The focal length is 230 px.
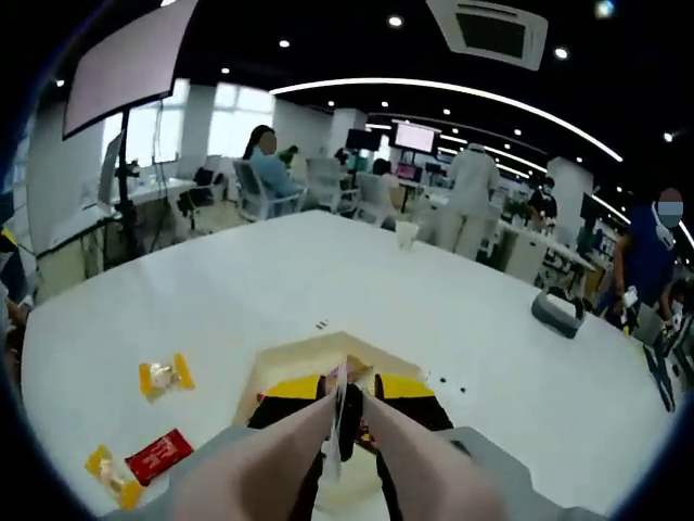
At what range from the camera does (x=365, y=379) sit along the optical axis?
0.821 ft

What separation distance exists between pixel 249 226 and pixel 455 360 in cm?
68.9

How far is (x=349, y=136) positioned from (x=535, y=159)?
4.88 metres

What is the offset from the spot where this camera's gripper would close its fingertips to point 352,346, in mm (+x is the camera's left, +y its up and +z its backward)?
(9, -44, -154)

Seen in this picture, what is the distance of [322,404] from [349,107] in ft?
21.55

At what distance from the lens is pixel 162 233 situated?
174.3cm

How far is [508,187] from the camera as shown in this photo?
4.52m

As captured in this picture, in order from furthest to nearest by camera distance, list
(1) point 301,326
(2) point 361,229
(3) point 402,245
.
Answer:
(2) point 361,229 → (3) point 402,245 → (1) point 301,326

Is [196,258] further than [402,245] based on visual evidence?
No

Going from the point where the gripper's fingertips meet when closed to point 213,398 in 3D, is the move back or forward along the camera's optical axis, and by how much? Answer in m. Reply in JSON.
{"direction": "forward", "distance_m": 0.064}

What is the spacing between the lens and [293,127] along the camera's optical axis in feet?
16.47

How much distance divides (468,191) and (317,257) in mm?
1725

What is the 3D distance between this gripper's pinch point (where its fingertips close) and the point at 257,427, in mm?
81

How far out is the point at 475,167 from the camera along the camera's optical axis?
1616mm

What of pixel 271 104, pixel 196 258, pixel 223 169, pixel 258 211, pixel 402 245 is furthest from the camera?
pixel 271 104

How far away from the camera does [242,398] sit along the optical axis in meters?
0.18

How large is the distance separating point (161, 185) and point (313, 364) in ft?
7.31

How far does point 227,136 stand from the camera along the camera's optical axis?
12.457ft

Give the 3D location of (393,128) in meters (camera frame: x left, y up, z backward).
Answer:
(-0.499, 1.659, -2.333)

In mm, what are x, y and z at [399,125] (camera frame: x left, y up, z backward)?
(-571, 1682, -2283)

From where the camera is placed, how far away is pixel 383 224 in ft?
6.86

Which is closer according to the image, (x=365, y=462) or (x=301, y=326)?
(x=365, y=462)

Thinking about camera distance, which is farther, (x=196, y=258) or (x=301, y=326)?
(x=196, y=258)

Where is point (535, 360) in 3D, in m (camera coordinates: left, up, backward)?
(-0.349, -0.175, -0.305)

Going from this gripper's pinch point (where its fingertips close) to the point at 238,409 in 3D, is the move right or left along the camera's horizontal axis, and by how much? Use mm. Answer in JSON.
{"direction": "left", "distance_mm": 117}

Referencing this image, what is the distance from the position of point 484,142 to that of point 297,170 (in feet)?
16.29

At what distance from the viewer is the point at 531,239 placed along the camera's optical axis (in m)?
1.85
